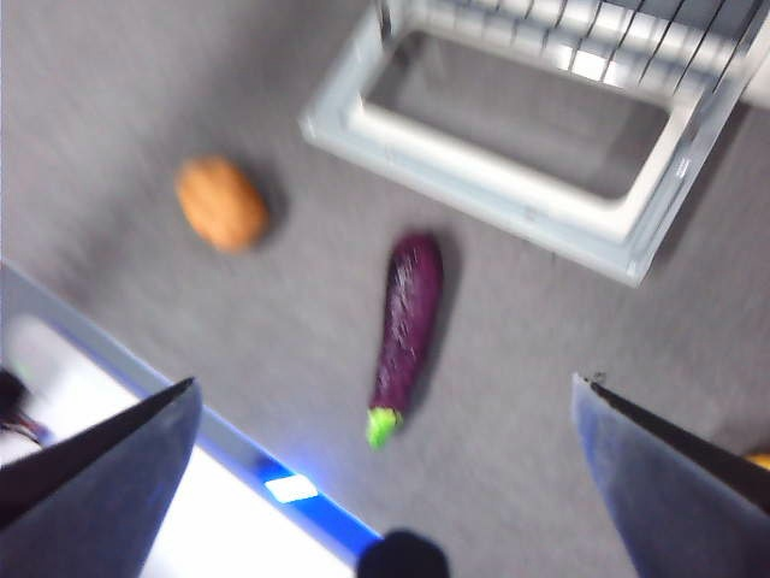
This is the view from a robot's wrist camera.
Estimate depth: the potato near (223, 207).

45.0 cm

Is it a move to the right to line the TCP up with the potato near (223, 207)?

No

What's the distance from the claw tips to the eggplant near (415, 267)?

28.6 cm

